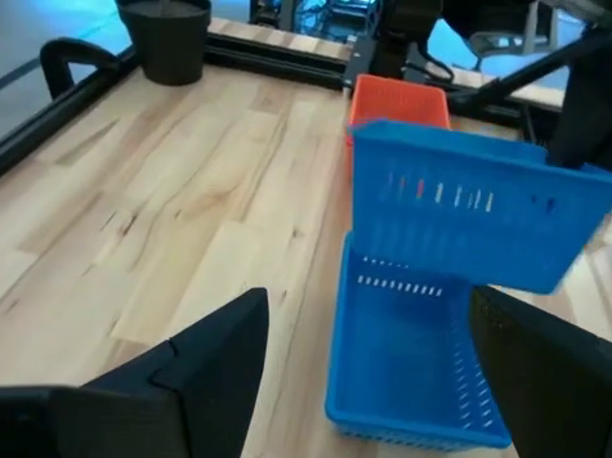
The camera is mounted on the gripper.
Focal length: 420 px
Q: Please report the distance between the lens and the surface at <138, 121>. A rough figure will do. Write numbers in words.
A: Five hundred thirty-four millimetres
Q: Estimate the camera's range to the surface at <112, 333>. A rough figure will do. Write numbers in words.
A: Three hundred twenty-seven millimetres
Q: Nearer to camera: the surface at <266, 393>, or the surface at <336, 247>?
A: The surface at <266, 393>
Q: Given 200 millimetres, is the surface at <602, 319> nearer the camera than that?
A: No
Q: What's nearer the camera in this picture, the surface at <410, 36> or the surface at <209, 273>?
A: The surface at <209, 273>
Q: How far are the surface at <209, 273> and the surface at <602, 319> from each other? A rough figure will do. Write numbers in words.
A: Three hundred seventy-six millimetres
